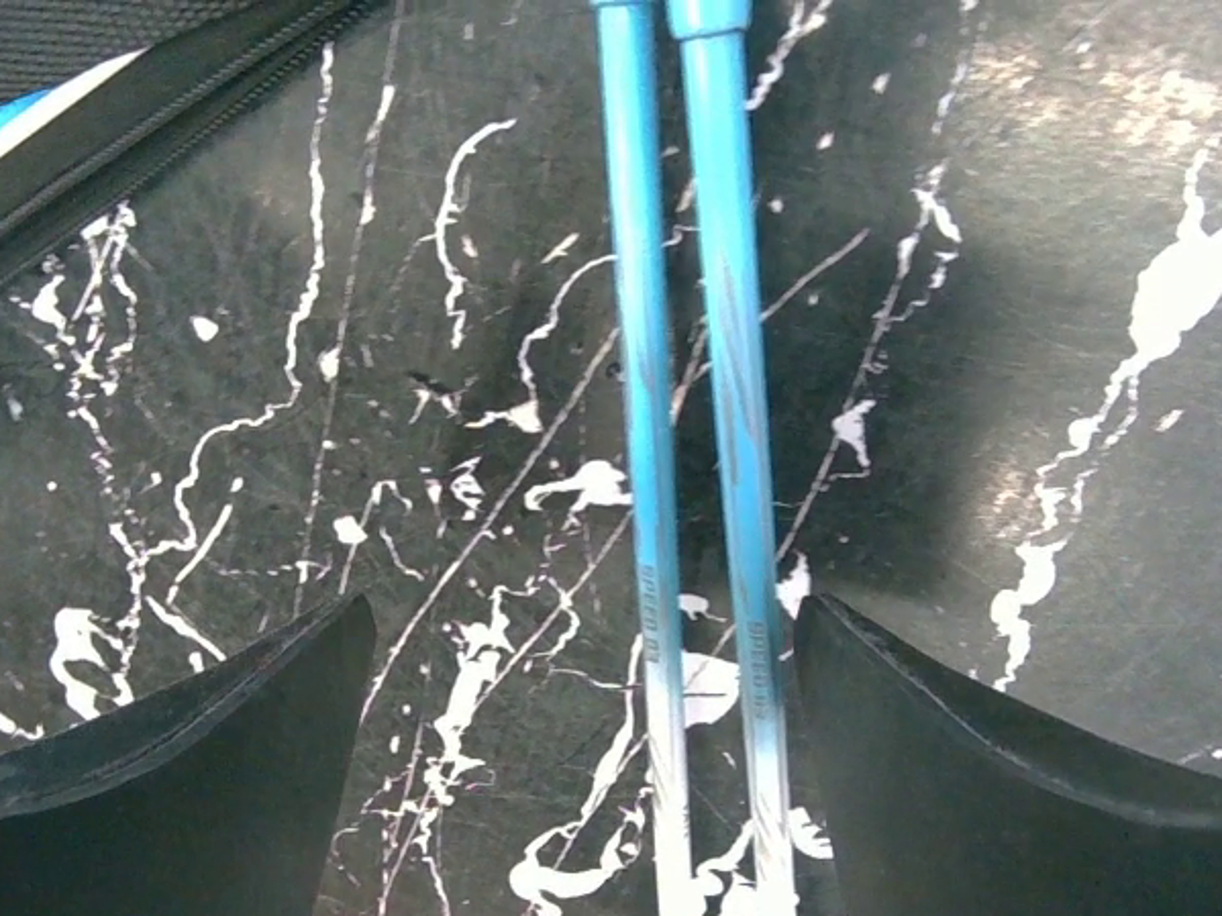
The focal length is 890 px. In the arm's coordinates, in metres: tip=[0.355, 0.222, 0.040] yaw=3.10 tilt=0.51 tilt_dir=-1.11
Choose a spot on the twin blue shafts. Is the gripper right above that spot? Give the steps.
Twin blue shafts: at (649, 409)
Spot straight below the gripper: (614, 553)
Offset right in the picture ≈ 0.009 m
Offset up in the picture ≈ 0.033 m
Picture right, in the arm's axes = (cos(yaw), sin(yaw)) = (cos(3.10), sin(3.10)) = (-0.999, 0.042)
Picture up, in the arm's axes = (-sin(yaw), cos(yaw)) = (-0.042, -0.999)
Move = offset right · picture right + offset up · picture up = 0.009 · (-0.999, 0.042) + 0.033 · (-0.042, -0.999) = (-0.010, -0.033) m
Target = tip + move = (0.355, 0.222) + (-0.010, -0.033) = (0.345, 0.189) m
Length of the move = √((-0.010)² + (-0.033)²) = 0.034 m
Lined up (within 0.02 m)? 0.034 ≥ 0.02, so no
